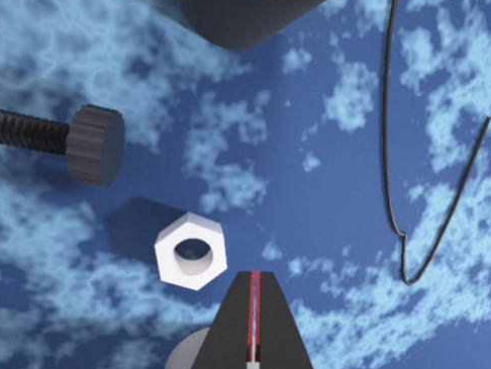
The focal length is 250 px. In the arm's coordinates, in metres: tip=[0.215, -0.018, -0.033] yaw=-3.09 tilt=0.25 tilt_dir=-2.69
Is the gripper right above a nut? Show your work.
Nut: pixel (189, 268)
Where the gripper would land: (236, 232)
Offset right in the image ≈ -0.032 m
Offset up in the image ≈ -0.018 m
Image right, in the arm's axes = (cos(yaw), sin(yaw)) = (cos(-3.09), sin(-3.09)) = (-0.999, -0.052)
Image up, in the arm's axes = (-sin(yaw), cos(yaw)) = (0.052, -0.999)
Move = offset right × image right + offset up × image up = -0.032 × (-0.999, -0.052) + (-0.018) × (0.052, -0.999) = (0.031, 0.020) m
Goal = tip + move = (0.215, -0.018) + (0.031, 0.020) = (0.246, 0.002) m
Distance to move = √(0.031² + 0.020²) = 0.037 m
Lined up (within 0.02 m)? 0.037 ≥ 0.02, so no
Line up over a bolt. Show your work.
Bolt: pixel (85, 139)
Where the gripper would land: (236, 232)
Offset right in the image ≈ -0.071 m
Offset up in the image ≈ 0.061 m
Image right, in the arm's axes = (cos(yaw), sin(yaw)) = (cos(-3.09), sin(-3.09)) = (-0.999, -0.052)
Image up, in the arm's axes = (-sin(yaw), cos(yaw)) = (0.052, -0.999)
Move = offset right × image right + offset up × image up = -0.071 × (-0.999, -0.052) + 0.061 × (0.052, -0.999) = (0.074, -0.057) m
Goal = tip + move = (0.215, -0.018) + (0.074, -0.057) = (0.289, -0.075) m
Distance to move = √(0.074² + (-0.057)²) = 0.093 m
Lined up before moving (within 0.02 m)? 0.093 ≥ 0.02, so no
